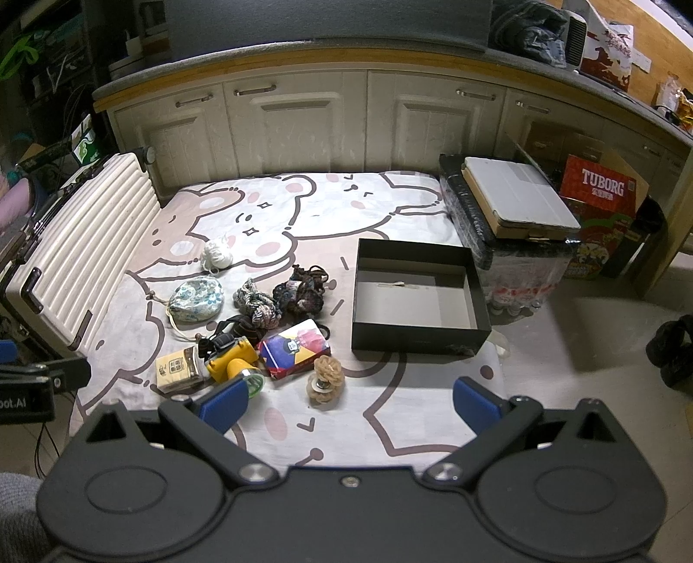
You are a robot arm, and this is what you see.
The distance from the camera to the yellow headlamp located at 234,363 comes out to 41.1 centimeters.
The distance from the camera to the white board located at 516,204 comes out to 54.1 centimeters.
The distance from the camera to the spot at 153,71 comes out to 51.6 centimeters.
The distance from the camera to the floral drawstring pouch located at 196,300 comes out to 50.9 centimeters.
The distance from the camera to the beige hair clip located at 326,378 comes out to 41.6 centimeters.
